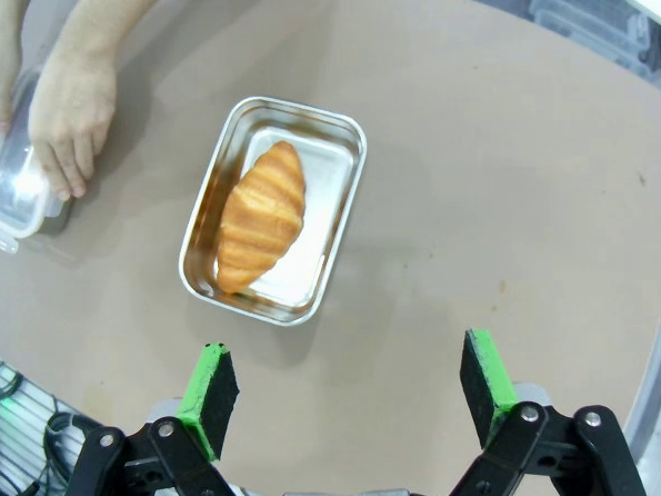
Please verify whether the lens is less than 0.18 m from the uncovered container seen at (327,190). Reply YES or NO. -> NO
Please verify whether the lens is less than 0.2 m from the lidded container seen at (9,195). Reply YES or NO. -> NO
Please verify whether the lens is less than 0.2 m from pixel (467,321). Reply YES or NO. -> NO
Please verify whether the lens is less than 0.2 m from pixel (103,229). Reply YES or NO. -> NO
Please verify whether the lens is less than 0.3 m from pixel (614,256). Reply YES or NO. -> NO
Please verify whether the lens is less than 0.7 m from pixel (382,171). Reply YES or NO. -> YES
